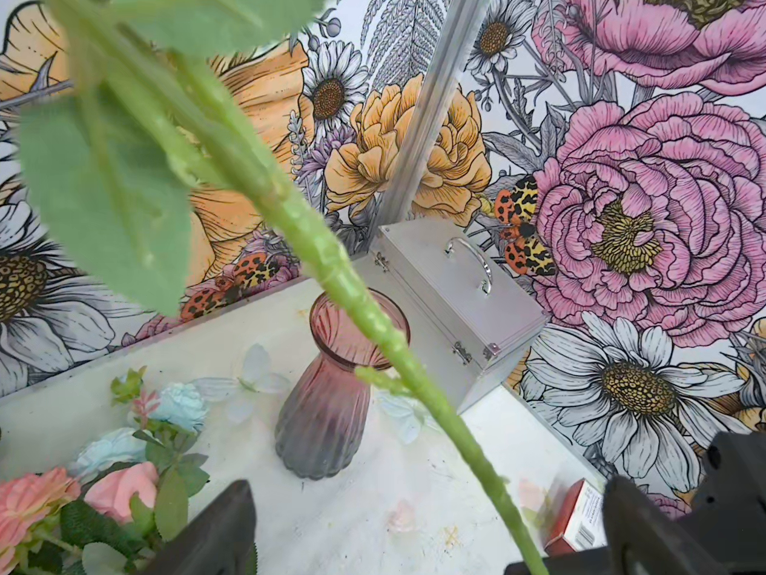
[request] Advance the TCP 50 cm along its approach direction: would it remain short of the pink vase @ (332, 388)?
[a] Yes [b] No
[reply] [b]
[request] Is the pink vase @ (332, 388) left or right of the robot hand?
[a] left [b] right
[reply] [a]
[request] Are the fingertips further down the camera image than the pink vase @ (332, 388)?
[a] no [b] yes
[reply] [b]
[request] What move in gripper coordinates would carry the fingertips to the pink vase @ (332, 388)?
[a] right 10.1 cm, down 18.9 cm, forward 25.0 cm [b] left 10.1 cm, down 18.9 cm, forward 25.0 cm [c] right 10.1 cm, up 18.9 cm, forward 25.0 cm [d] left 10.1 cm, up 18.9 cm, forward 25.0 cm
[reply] [b]
